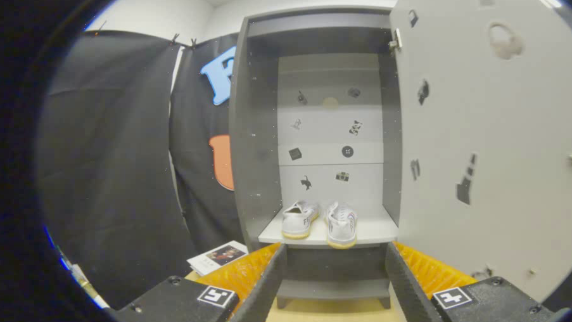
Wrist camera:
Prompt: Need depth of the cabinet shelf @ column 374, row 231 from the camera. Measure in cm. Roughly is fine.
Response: 43 cm.

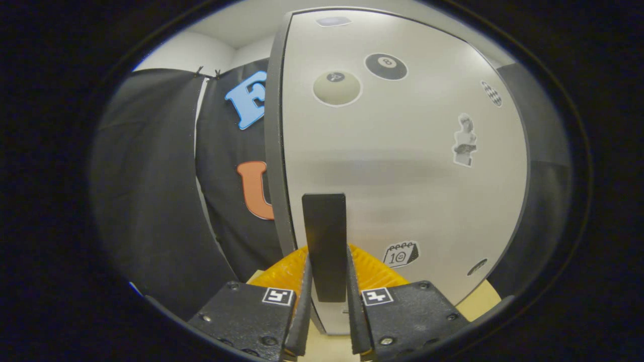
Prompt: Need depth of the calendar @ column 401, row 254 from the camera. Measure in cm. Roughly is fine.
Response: 15 cm.

